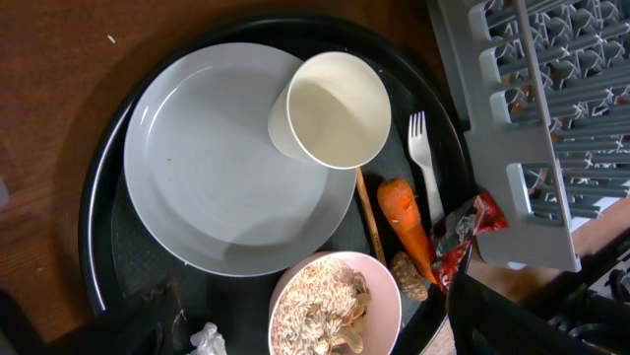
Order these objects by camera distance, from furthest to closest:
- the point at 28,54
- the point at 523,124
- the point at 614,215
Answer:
the point at 614,215
the point at 523,124
the point at 28,54

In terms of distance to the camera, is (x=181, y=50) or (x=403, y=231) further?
(x=403, y=231)

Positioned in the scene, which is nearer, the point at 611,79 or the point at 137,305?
the point at 137,305

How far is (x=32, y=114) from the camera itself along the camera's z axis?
0.732 feet

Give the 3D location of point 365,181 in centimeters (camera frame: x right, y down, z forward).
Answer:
(4.9, 0.4, 31.5)

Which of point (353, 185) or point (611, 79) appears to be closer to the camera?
point (353, 185)

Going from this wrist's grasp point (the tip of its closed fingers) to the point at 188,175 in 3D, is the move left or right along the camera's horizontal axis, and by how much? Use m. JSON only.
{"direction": "left", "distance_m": 0.101}

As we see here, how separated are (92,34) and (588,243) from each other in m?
0.638

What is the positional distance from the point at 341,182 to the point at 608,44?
44.9 cm

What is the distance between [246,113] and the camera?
0.887 ft

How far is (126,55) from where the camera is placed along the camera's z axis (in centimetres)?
24.3

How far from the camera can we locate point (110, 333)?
0.065 m

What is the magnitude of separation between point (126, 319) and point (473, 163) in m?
0.347

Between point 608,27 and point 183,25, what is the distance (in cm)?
52.2

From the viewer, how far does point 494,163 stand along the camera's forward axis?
1.053 feet

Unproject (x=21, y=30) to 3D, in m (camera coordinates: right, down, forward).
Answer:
(-0.204, -0.103, 0.220)

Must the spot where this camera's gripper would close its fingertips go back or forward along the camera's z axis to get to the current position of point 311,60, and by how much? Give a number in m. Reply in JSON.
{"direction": "forward", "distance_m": 0.103}

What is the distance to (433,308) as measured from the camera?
0.342m

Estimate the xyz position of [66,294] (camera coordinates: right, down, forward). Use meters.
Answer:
(-0.183, 0.085, 0.232)

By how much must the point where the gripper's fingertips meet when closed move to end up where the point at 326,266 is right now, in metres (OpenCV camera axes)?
(0.010, 0.045, 0.188)

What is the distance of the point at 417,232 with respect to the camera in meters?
0.309

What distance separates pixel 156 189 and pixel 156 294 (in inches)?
7.21

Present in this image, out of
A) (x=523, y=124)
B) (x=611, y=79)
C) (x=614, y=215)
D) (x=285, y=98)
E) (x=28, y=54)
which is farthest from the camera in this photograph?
(x=614, y=215)

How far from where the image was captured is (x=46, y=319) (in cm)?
22.9

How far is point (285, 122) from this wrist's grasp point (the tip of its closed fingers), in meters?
0.126

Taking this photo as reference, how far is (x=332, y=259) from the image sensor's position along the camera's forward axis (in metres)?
0.283

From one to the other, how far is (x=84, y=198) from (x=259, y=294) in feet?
0.506
